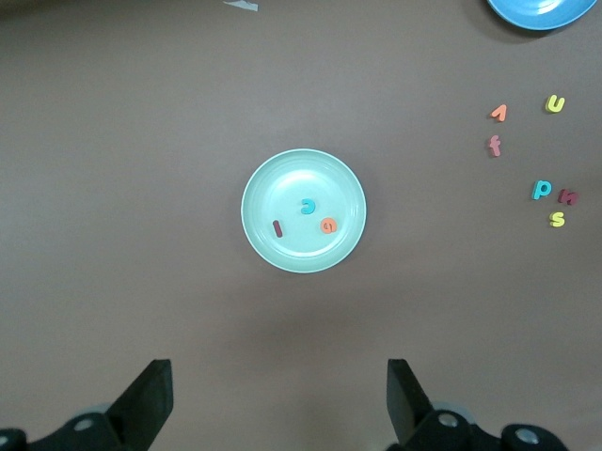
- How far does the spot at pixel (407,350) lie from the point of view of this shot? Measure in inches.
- 24.8in
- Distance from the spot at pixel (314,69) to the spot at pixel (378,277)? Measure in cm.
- 35.4cm
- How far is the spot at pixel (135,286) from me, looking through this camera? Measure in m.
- 0.615m
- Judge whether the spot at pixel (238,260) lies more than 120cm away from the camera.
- No
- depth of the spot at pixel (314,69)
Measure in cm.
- 57.2cm
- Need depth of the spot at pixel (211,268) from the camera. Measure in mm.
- 612mm
